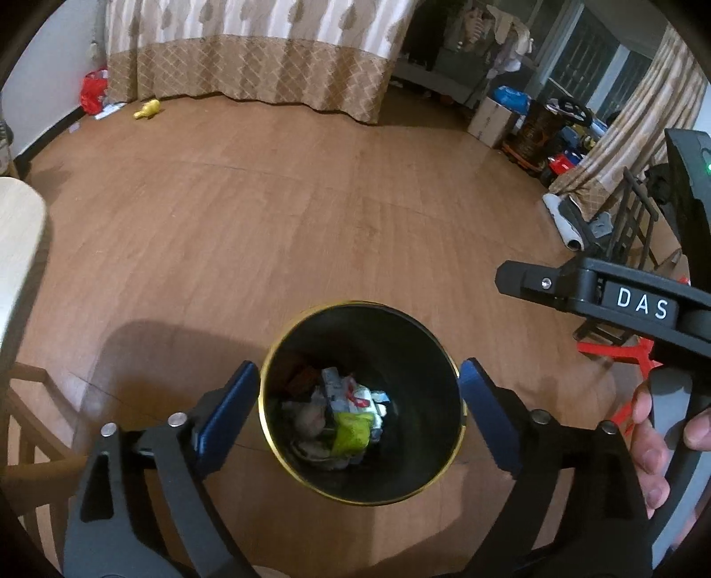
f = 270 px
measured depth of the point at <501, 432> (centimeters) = 7
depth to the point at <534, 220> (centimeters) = 126
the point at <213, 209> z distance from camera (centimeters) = 67
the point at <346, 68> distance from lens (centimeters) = 105
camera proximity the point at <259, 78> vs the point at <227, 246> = point at <227, 246>
